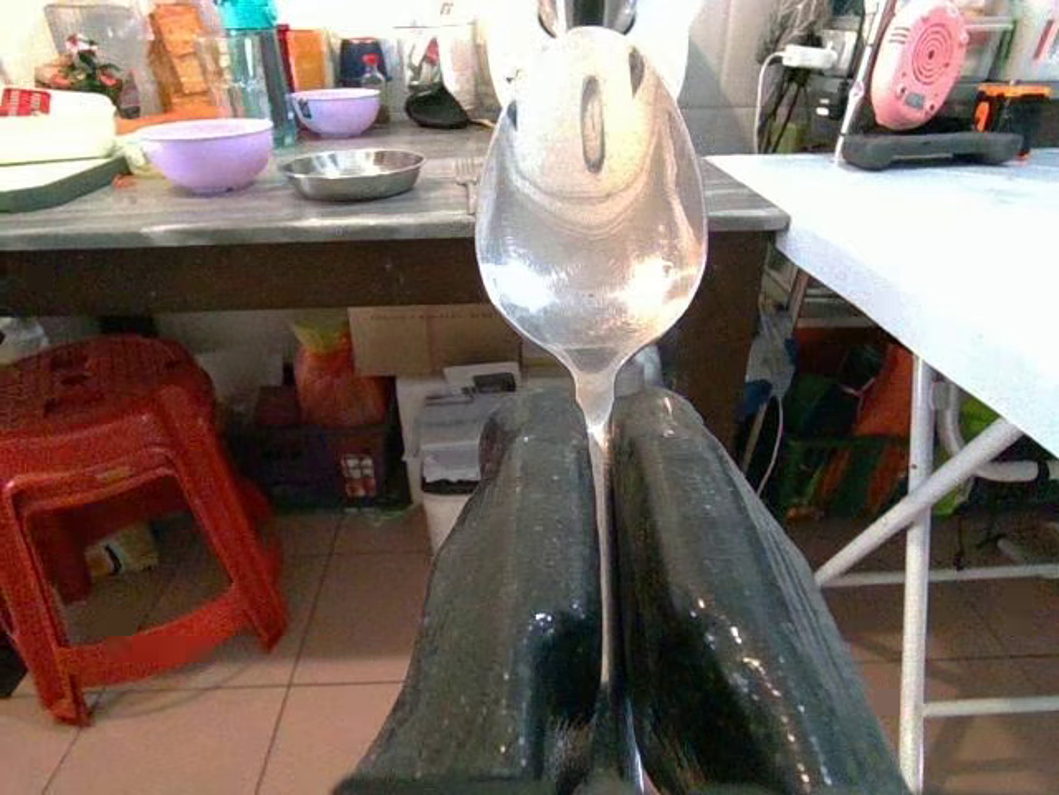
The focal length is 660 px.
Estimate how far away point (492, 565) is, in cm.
6.0
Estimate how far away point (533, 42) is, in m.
0.978
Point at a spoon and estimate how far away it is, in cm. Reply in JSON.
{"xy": [589, 232], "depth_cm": 11.3}
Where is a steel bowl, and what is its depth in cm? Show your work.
Location: (318, 181)
Edge pixels: (287, 175), (417, 175)
Size in pixels = 417 - 287 = 130 px
True size ≈ 13.3 cm
Depth = focal length * true size / size in pixels = 660 * 13.3 / 130 = 67.5 cm
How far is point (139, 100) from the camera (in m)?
1.112
